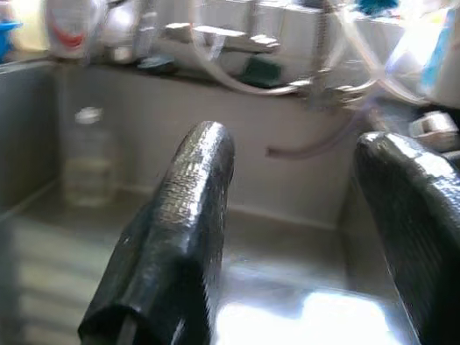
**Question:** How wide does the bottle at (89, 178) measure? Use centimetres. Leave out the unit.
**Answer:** 7.1

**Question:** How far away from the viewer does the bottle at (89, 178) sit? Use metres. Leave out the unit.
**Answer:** 0.573

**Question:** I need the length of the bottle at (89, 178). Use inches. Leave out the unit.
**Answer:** 6.6

